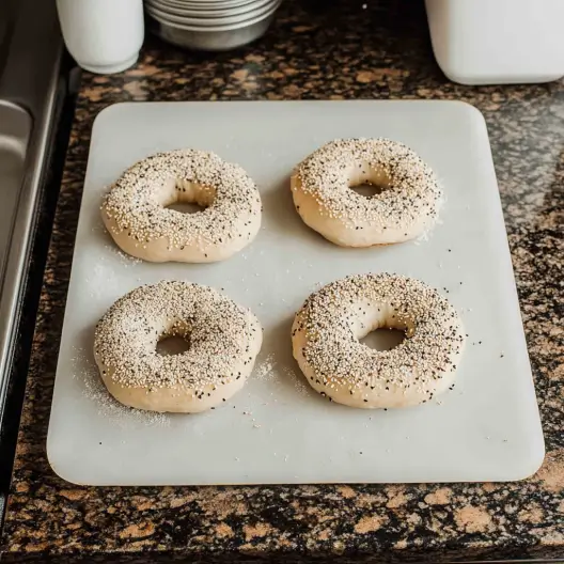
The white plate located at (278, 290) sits 0.865 m from the camera.
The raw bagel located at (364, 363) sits 0.806 m from the camera.
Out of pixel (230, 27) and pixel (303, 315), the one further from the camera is pixel (230, 27).
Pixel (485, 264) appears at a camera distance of 0.874 m.
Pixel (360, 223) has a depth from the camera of 0.871 m.
